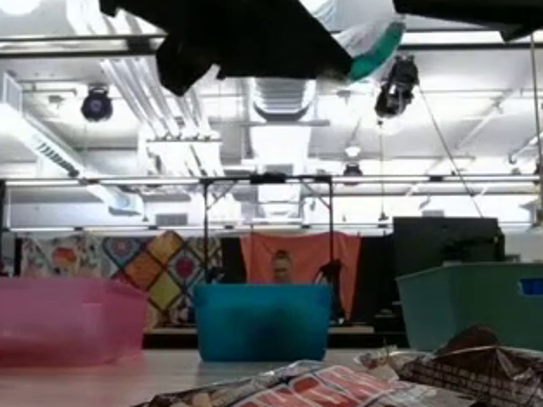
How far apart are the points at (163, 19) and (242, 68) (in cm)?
5.3
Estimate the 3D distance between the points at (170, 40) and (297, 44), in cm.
7.5
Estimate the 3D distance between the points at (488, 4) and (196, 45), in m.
0.17
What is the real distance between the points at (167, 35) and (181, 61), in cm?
4.5
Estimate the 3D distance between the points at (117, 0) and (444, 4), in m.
0.19
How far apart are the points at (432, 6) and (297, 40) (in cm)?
8.2
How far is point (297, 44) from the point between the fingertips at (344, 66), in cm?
3.8
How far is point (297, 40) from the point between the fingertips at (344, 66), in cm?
3.8
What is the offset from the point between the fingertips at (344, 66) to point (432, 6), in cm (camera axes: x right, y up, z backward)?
4.8, 2.9, 1.6
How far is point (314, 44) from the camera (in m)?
0.33
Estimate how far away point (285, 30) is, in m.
0.32
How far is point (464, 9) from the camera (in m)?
0.33
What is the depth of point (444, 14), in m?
0.33
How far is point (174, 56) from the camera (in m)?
0.37
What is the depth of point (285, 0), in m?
0.32
